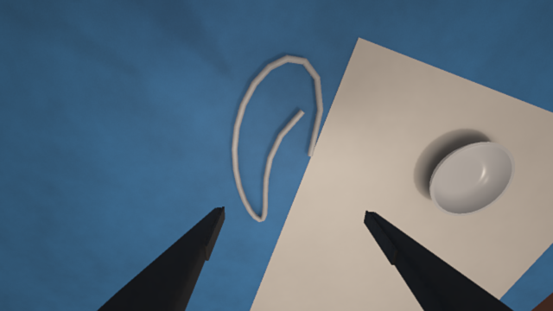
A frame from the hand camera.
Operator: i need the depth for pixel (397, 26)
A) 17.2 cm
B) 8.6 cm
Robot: A
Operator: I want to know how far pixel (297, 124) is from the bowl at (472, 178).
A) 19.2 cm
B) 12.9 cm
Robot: A
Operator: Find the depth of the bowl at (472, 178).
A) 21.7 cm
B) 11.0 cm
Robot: A
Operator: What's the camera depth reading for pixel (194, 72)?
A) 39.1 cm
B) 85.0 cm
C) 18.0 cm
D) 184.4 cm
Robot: C
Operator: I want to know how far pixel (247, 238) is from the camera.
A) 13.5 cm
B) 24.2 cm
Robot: B
